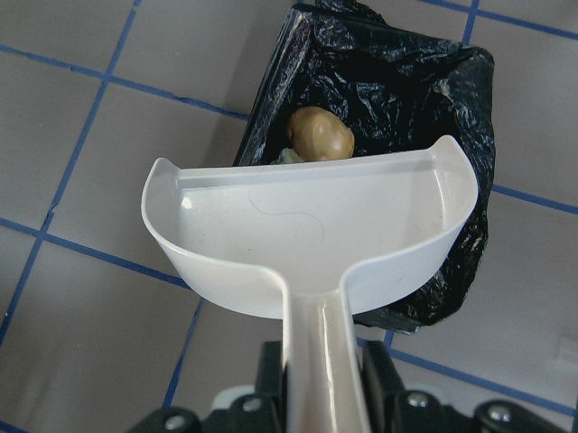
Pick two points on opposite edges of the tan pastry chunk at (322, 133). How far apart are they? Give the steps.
True span ≈ 7.7 cm
Edges: (287, 133), (352, 133)
Apparent span = 352 − 287 = 65 px
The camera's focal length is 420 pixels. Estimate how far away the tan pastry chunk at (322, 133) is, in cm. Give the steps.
Distance from the camera = focal length × true span / apparent span = 420 × 7.7 / 65 = 49.8 cm
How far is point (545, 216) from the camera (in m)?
0.55
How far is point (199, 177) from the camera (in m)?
0.30
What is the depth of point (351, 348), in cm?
16.1
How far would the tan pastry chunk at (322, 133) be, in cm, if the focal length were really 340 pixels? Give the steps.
Distance from the camera = focal length × true span / apparent span = 340 × 7.7 / 65 = 40.3 cm
